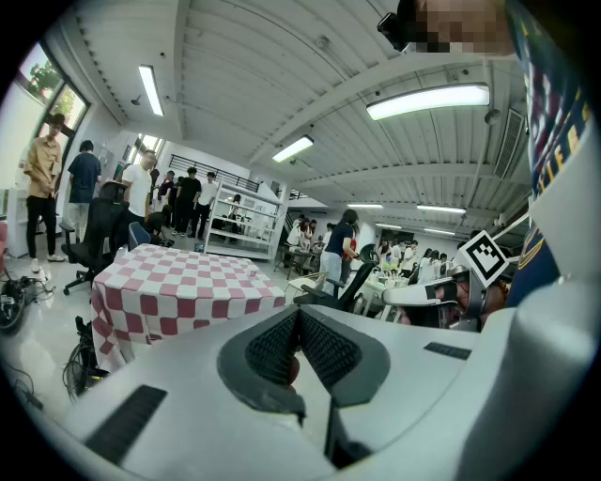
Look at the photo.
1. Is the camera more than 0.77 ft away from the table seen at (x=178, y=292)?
Yes
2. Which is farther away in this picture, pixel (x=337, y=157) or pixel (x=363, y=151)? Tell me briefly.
pixel (x=337, y=157)
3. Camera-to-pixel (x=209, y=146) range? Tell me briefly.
Estimated at 9.7 ft.
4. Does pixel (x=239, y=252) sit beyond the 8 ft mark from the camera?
Yes
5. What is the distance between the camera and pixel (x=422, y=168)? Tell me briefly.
Somewhere near 6.5 ft.
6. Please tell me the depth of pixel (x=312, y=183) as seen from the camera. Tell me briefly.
Somewhere near 14.1 ft.
